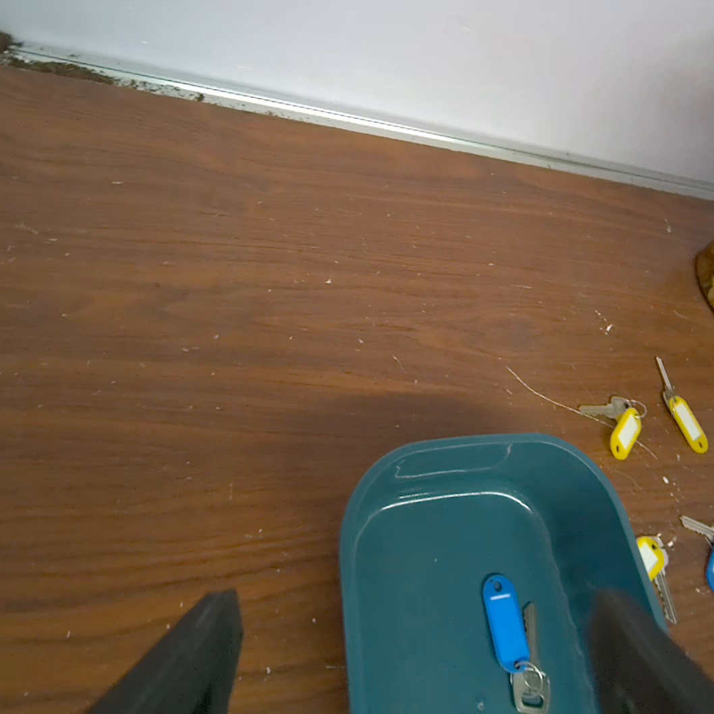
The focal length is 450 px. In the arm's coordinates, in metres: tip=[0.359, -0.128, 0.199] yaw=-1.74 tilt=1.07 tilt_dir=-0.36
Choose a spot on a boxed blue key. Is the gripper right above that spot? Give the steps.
Boxed blue key: at (507, 618)
Spot straight below the gripper: (295, 626)
Offset right in the picture: about 0.122 m
Offset up in the picture: about 0.004 m
Picture right, in the arm's axes = (cos(yaw), sin(yaw)) = (cos(-1.74), sin(-1.74)) = (-0.168, -0.986)
Picture up, in the arm's axes = (-sin(yaw), cos(yaw)) = (0.986, -0.168)
Move = offset right * picture right + offset up * picture up = 0.122 * (-0.168, -0.986) + 0.004 * (0.986, -0.168) = (-0.017, -0.121) m
Target = tip + move = (0.359, -0.128) + (-0.017, -0.121) = (0.342, -0.249) m
Length of the move = sqrt((-0.017)^2 + (-0.121)^2) = 0.122 m
Lined up (within 0.02 m)? 0.122 >= 0.02, so no
